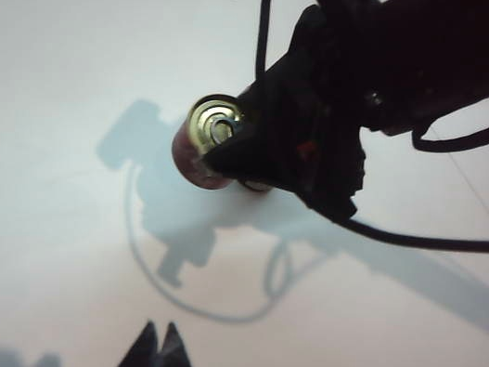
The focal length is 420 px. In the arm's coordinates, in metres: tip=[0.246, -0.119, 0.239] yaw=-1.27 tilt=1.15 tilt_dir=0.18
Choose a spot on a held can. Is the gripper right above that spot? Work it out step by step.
Held can: pixel (206, 136)
Spot straight below the gripper: below the picture
Offset right in the picture ≈ 0.036 m
Offset up in the picture ≈ 0.143 m
Picture right, in the arm's axes = (cos(yaw), sin(yaw)) = (cos(-1.27), sin(-1.27)) = (0.296, -0.955)
Picture up, in the arm's axes = (-sin(yaw), cos(yaw)) = (0.955, 0.296)
Move = offset right × picture right + offset up × picture up = 0.036 × (0.296, -0.955) + 0.143 × (0.955, 0.296) = (0.147, 0.008) m
New position = tip + move = (0.246, -0.119) + (0.147, 0.008) = (0.393, -0.111) m
Length of the move = √(0.147² + 0.008²) = 0.147 m
Lined up (within 0.02 m)? 0.147 ≥ 0.02, so no
